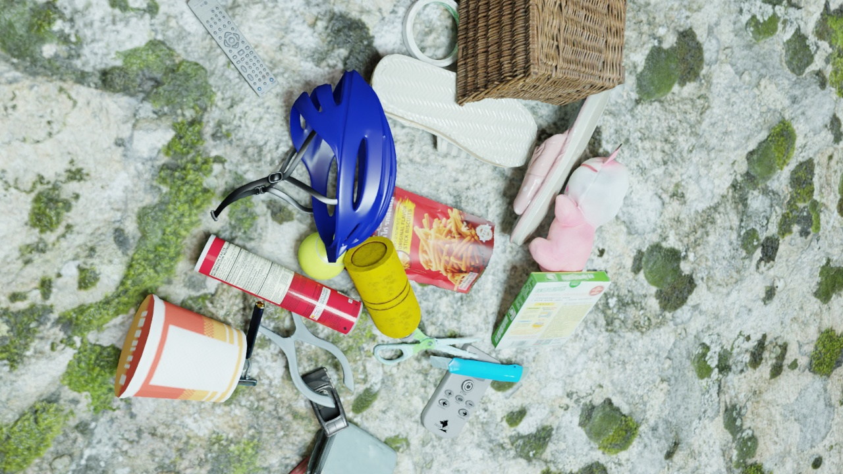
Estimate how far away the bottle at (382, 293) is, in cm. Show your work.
Edge pixels: (362, 242), (409, 336)
Real size across the view ~ 14.5 cm
Apparent size = sqrt((409 - 362)**2 + (336 - 242)**2) = 105 px
Focal length ~ 600 px
Distance from the camera = focal length * real size / apparent size = 600 * 14.5 / 105 = 82.9 cm
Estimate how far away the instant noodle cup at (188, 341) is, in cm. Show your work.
Edge pixels: (122, 349), (246, 349)
Real size across the view ~ 15.4 cm
Apparent size = 246 - 122 = 124 px
Distance from the camera = focal length * real size / apparent size = 600 * 15.4 / 124 = 74.5 cm
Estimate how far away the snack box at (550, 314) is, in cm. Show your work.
Edge pixels: (492, 343), (609, 278)
Real size across the view ~ 20.8 cm
Apparent size = sqrt((609 - 492)**2 + (343 - 278)**2) = 134 px
Distance from the camera = focal length * real size / apparent size = 600 * 20.8 / 134 = 93.1 cm
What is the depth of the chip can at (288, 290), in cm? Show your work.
Edge pixels: (201, 251), (356, 320)
Real size across the view ~ 22.2 cm
Apparent size = sqrt((356 - 201)**2 + (320 - 251)**2) = 170 px
Distance from the camera = focal length * real size / apparent size = 600 * 22.2 / 170 = 78.4 cm
